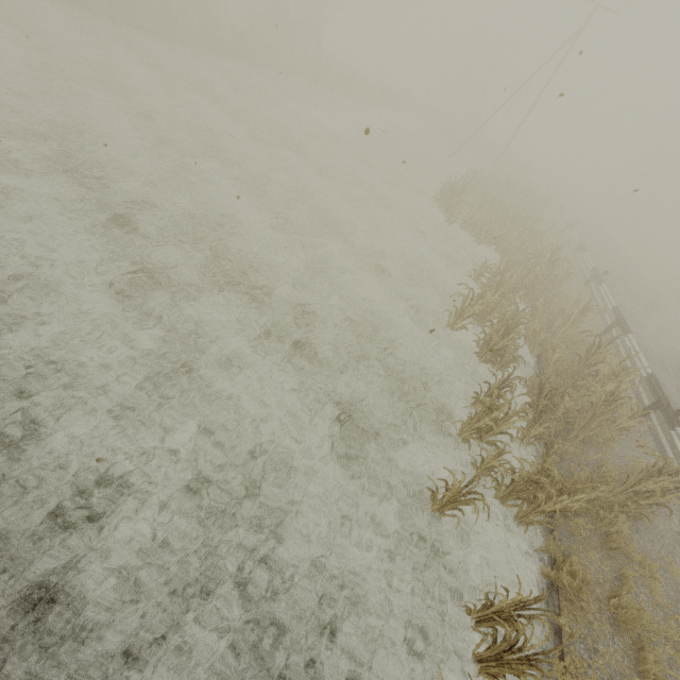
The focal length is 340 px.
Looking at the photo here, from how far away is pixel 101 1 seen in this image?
58.5 ft

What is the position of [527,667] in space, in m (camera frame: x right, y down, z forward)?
(2.17, 3.79, 3.94)

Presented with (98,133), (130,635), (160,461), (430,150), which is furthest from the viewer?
(430,150)

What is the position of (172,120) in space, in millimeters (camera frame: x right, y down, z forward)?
(-6564, -8606, 13336)

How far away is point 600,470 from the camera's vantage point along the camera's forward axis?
25.5ft

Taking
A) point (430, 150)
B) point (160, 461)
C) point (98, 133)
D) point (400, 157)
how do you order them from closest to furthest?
1. point (160, 461)
2. point (98, 133)
3. point (400, 157)
4. point (430, 150)

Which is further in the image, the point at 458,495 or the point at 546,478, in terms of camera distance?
the point at 546,478

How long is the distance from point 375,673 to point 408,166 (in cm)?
2570

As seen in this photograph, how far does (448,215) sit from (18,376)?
668 inches

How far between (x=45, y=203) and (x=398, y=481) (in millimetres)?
9491

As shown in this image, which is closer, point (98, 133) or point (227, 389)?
point (227, 389)

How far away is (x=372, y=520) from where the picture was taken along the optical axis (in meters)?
5.54

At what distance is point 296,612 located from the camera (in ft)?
14.1

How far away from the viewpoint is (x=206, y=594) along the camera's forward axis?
408 centimetres

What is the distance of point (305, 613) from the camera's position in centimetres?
434

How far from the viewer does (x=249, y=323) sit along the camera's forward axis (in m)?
7.52

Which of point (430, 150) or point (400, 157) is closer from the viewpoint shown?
point (400, 157)

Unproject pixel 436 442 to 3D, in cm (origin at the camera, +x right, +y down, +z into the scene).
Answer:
(206, 219, 727)

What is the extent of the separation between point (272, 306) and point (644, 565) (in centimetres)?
906

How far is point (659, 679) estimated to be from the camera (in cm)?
487
